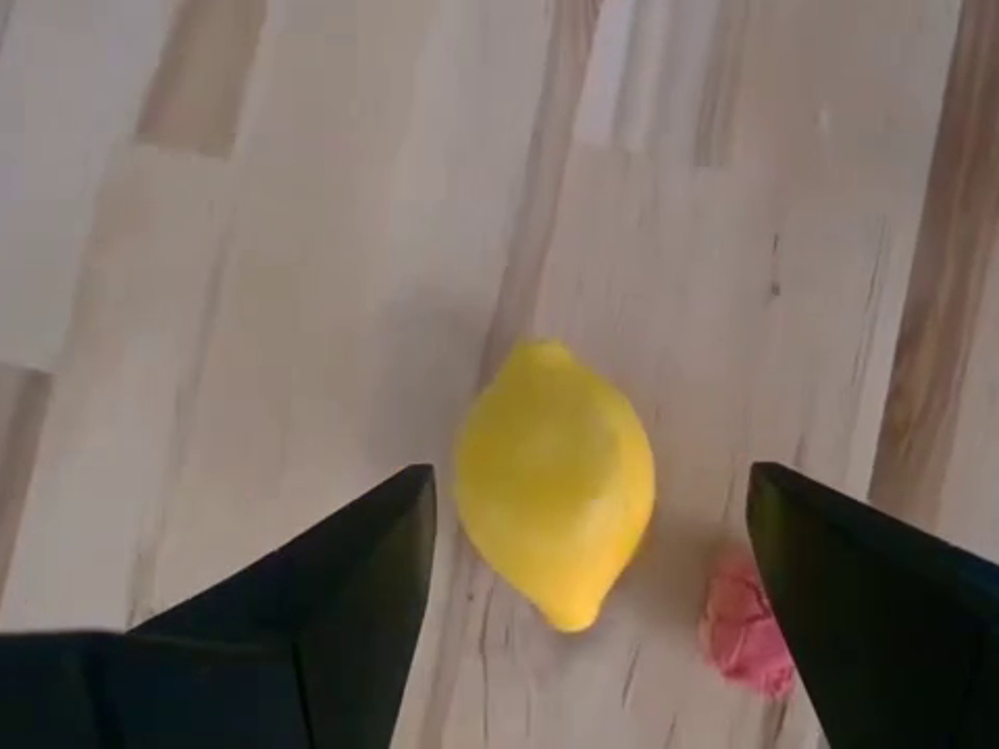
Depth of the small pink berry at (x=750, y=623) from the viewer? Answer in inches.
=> About 5.6 in.
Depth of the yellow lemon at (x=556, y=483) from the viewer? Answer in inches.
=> About 5.2 in.
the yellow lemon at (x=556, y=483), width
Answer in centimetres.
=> I'd put it at 4.3 cm.
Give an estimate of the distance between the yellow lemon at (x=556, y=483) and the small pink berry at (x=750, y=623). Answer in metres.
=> About 0.053 m.
